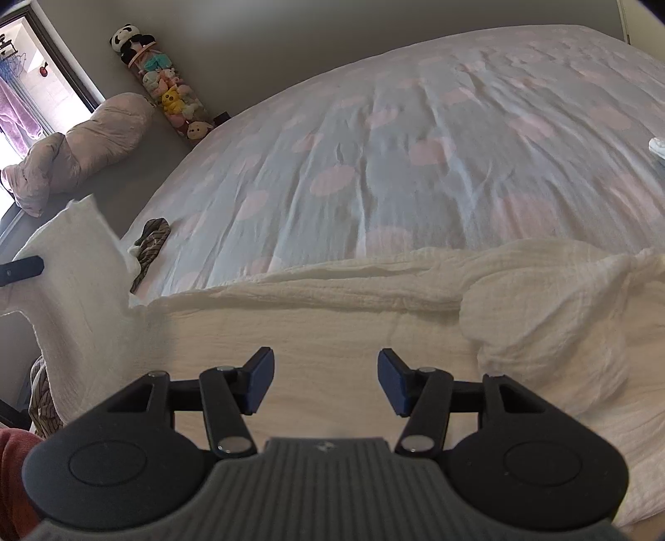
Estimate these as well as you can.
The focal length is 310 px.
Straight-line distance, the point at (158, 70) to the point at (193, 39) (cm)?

32.0 centimeters.

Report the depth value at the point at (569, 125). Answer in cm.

28.2 centimeters.

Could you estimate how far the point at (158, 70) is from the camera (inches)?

60.3 inches.

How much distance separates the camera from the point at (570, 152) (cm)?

25.8 centimeters.

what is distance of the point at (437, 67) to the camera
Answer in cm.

58.3 centimeters.

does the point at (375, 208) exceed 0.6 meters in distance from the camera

No.

